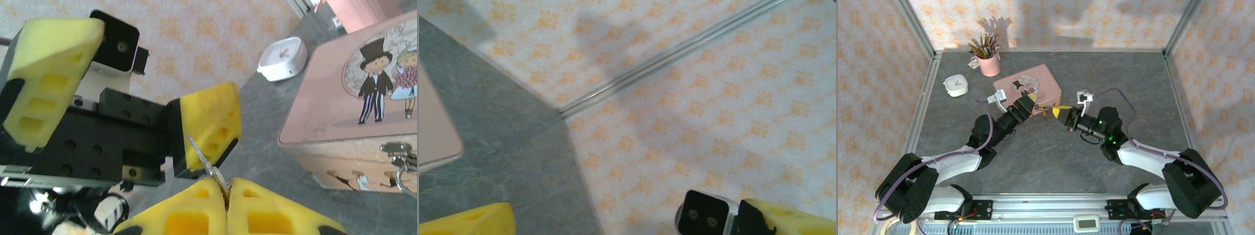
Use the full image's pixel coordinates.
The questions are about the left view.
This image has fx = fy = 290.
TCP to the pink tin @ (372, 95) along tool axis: 169 millimetres
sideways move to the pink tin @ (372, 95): 135 millimetres right
